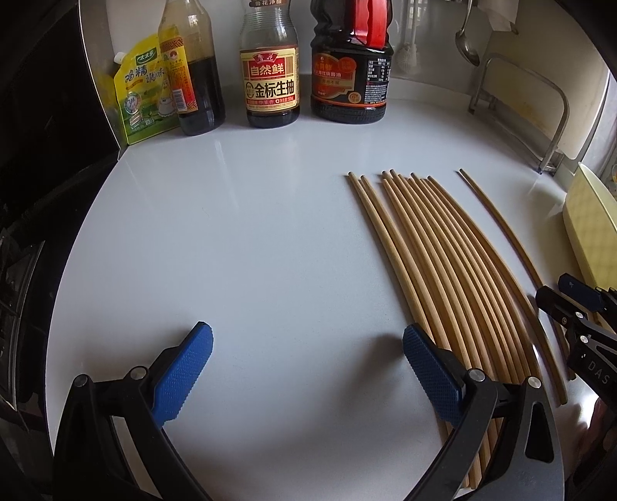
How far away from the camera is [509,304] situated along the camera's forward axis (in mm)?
117

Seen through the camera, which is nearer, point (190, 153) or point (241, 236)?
point (241, 236)

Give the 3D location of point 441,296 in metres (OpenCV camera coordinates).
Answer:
(0.079, 0.023, 0.123)

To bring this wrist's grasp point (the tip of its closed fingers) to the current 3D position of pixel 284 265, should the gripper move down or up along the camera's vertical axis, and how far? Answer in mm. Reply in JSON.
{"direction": "up", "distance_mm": 30}

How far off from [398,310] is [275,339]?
0.070 m

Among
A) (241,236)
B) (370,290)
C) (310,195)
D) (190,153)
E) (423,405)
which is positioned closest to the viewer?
(423,405)

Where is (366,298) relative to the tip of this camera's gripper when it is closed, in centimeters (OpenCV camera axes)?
(3.3, -1.1, 0.0)

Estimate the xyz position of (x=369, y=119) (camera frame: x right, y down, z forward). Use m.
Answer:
(0.076, -0.172, 0.251)

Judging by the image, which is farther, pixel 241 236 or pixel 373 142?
pixel 373 142

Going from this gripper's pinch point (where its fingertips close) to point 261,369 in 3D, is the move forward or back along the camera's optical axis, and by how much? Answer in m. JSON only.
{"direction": "back", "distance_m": 0.022}

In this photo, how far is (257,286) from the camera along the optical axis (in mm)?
135

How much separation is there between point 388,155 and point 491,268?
14.7cm

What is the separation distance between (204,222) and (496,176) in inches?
12.66

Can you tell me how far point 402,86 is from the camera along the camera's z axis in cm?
31.9

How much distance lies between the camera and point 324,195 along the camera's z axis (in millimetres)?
178

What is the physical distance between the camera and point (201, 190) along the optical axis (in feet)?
0.610

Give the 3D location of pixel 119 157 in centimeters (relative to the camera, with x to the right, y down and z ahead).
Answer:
(-28.4, -15.1, 24.6)

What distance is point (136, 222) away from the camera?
0.168 m

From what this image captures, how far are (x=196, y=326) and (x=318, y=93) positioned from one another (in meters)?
0.279

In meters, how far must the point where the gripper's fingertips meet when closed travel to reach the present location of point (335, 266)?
0.036

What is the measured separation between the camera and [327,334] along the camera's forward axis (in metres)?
0.119

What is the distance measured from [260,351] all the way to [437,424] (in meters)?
0.104

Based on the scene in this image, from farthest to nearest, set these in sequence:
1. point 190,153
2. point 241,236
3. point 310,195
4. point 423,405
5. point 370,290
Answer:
1. point 190,153
2. point 310,195
3. point 241,236
4. point 370,290
5. point 423,405

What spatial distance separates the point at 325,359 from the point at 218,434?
0.070 m

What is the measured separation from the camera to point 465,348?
105mm

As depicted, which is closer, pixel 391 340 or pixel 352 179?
pixel 391 340

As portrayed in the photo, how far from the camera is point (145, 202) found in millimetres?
183
